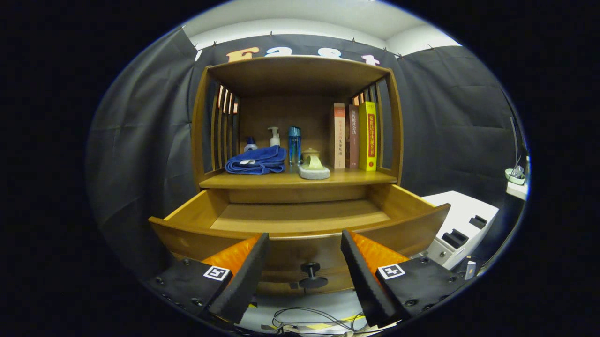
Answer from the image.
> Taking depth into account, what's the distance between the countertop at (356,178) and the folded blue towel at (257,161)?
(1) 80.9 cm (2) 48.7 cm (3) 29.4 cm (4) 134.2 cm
3
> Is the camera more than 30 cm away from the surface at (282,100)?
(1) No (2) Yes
2
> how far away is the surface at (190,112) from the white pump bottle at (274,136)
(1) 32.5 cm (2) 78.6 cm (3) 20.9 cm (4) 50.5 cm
2
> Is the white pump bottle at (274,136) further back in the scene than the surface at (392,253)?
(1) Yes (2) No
1
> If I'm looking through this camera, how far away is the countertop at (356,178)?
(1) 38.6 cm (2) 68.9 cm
1
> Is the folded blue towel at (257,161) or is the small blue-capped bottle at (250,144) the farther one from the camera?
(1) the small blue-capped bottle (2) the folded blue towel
1
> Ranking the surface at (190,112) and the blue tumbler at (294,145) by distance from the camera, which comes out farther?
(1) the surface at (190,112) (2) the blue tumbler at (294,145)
1
